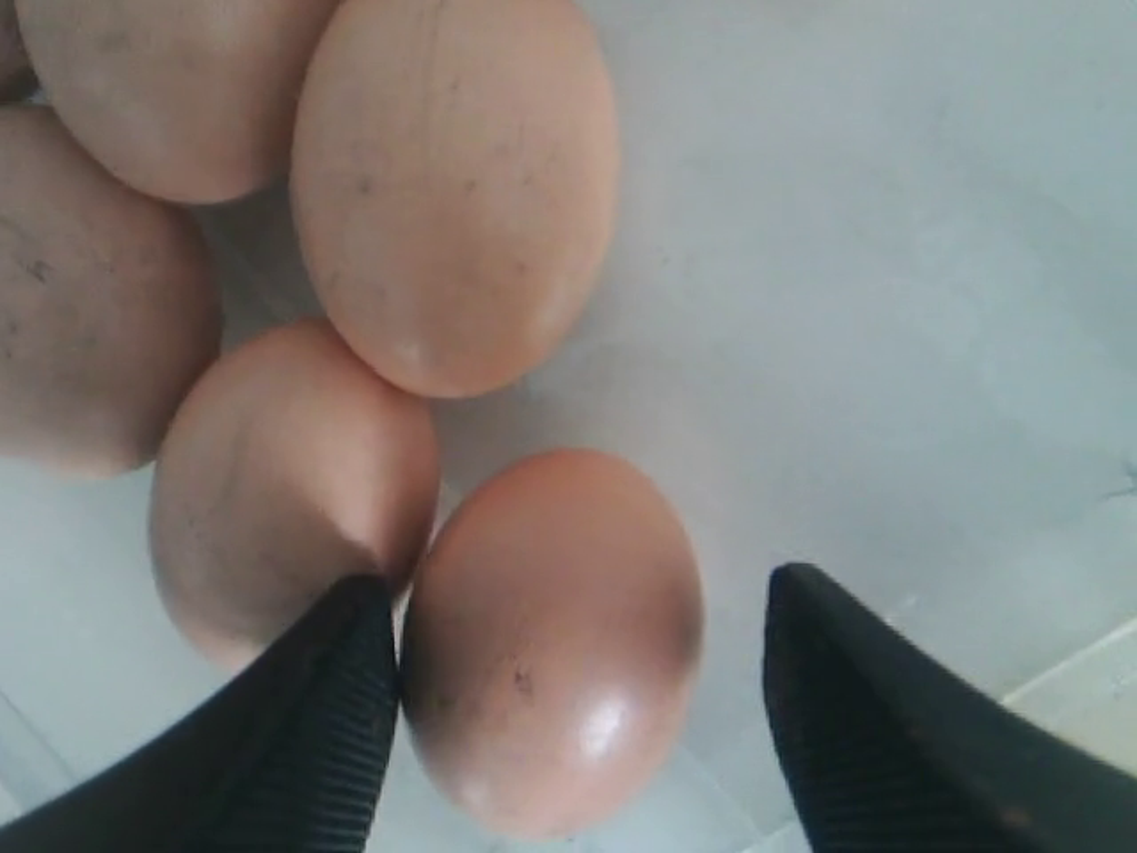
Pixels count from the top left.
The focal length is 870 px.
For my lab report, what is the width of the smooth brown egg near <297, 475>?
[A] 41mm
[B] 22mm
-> A
